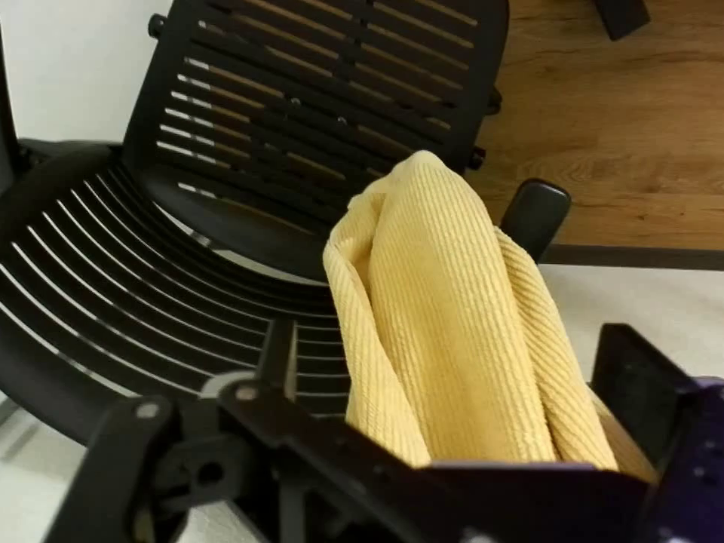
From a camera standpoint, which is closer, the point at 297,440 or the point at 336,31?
the point at 297,440

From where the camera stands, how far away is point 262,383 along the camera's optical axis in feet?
0.388

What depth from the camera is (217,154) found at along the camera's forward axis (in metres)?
0.792

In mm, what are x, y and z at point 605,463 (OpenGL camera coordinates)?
(154, -122, -354)

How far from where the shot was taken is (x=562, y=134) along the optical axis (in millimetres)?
1229

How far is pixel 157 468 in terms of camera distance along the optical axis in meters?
0.094

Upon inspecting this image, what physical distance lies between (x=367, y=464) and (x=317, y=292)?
0.697 m

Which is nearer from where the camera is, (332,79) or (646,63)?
(332,79)

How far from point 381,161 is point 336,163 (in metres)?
0.063

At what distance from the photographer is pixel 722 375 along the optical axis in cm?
84.7

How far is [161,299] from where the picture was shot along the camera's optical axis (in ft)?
2.100

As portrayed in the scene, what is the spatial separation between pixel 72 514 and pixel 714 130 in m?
1.400

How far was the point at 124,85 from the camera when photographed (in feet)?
3.584

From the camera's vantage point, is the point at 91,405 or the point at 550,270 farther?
the point at 550,270

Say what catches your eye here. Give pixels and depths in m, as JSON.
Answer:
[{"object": "yellow towel", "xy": [454, 302], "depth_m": 0.460}]

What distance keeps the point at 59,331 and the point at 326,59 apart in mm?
485

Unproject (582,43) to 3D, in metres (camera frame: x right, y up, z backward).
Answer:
(0.451, 0.467, -1.148)

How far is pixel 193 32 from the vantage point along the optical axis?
736 millimetres
